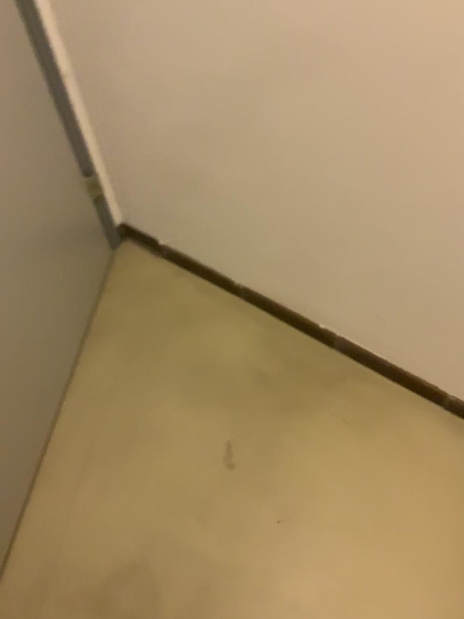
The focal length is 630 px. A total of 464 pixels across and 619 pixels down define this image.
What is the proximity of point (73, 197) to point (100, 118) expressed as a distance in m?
0.18

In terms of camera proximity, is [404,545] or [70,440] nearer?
[404,545]

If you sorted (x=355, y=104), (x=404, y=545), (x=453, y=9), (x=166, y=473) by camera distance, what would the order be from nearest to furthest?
(x=453, y=9) → (x=355, y=104) → (x=404, y=545) → (x=166, y=473)

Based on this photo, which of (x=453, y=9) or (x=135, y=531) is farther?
(x=135, y=531)

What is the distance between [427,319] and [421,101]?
0.46m

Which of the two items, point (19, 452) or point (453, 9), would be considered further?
point (19, 452)

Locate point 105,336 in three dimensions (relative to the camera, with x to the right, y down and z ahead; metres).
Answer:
(-0.30, 0.06, 1.49)

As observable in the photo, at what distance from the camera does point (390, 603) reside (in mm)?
1138

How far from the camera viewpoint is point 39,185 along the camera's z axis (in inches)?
46.8

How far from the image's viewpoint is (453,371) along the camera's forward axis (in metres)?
1.22

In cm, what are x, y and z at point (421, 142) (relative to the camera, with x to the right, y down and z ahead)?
(26, -23, 84)

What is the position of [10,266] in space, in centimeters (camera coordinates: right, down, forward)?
(-40, -8, 111)

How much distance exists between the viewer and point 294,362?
4.63 feet

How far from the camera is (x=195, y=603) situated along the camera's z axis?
1.16m

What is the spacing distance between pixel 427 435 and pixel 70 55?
103cm

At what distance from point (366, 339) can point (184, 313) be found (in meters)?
0.44

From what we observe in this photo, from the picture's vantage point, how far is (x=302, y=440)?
131 centimetres

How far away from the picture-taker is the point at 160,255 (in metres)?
1.59

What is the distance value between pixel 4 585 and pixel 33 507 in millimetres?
148

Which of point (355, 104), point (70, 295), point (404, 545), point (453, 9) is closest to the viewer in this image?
point (453, 9)

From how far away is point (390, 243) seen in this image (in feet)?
3.42

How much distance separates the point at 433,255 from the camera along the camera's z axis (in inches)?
39.5

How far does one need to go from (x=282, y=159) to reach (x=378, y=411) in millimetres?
595
